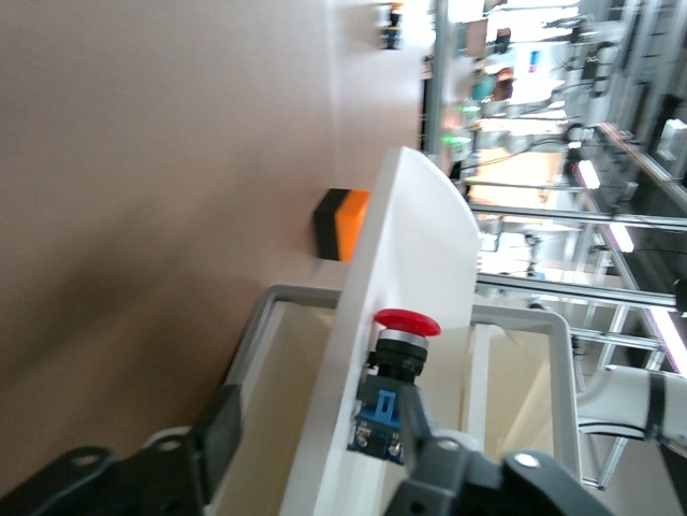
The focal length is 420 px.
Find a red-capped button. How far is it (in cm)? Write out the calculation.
Pixel: (402, 319)
Edges: (376, 314), (440, 328)
Apparent size = √((440 − 376)² + (328 − 314)²) = 66 px
Real size ≈ 3.5 cm
Depth = focal length × real size ÷ apparent size = 420 × 3.5 ÷ 66 = 22.3 cm
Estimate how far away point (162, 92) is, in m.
0.27
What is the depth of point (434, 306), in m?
0.33
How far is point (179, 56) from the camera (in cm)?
27.6
